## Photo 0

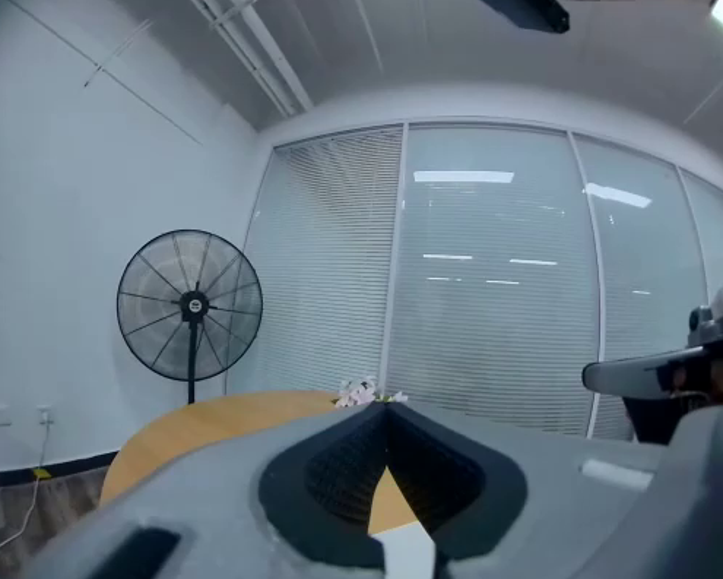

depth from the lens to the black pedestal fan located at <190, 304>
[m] Roughly 1.01 m from the viewpoint.
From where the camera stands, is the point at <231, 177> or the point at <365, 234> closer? The point at <365, 234>, it seems.
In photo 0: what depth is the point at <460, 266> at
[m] Approximately 1.01 m.
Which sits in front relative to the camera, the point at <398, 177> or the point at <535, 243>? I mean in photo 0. That would be the point at <535, 243>.
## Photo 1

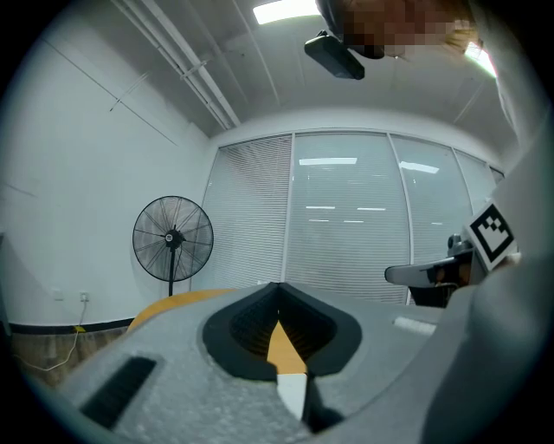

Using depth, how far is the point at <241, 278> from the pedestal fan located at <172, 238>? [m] The distance is about 0.73 m.
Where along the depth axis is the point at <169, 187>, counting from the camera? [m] Depth: 1.18 m.
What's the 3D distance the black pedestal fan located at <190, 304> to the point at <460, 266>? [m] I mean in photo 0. I get 1.39 m.
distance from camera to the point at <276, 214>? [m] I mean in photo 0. The camera is 1.43 m from the point at <276, 214>.
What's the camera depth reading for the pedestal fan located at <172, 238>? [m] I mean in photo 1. Around 0.98 m.
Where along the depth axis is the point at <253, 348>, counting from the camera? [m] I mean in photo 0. Close to 1.30 m.
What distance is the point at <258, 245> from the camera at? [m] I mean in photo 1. Close to 1.17 m.
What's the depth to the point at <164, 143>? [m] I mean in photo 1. About 1.07 m.
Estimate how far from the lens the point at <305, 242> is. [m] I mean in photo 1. 1.07 m, roughly.
